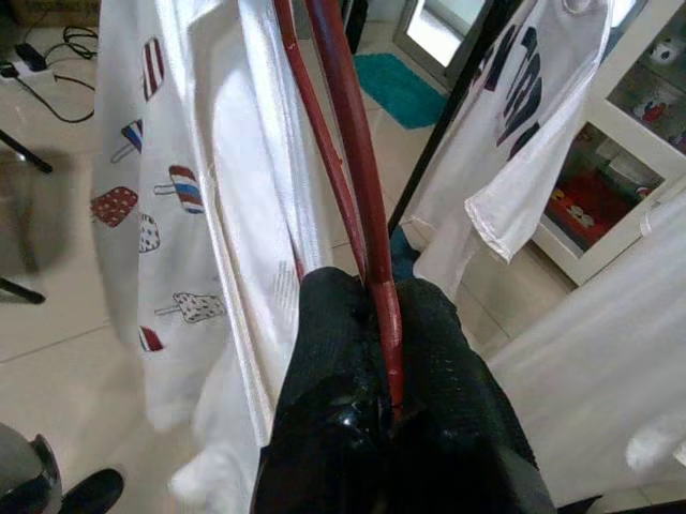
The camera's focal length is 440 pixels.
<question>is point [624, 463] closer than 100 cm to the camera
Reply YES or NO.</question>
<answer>YES.</answer>
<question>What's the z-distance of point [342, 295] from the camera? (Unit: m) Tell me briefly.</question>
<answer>Seen from the camera, point [342, 295] lies at a depth of 0.077 m.</answer>
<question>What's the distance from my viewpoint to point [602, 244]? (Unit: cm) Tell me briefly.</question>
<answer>The range from the camera to point [602, 244] is 116.3 cm.</answer>
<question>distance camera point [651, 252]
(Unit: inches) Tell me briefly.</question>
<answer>In this image, the depth of point [651, 252] is roughly 24.6 in.</answer>
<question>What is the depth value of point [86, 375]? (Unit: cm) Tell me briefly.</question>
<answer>The camera sees point [86, 375] at a depth of 83.3 cm.</answer>
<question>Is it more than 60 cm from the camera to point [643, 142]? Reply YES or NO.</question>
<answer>YES.</answer>
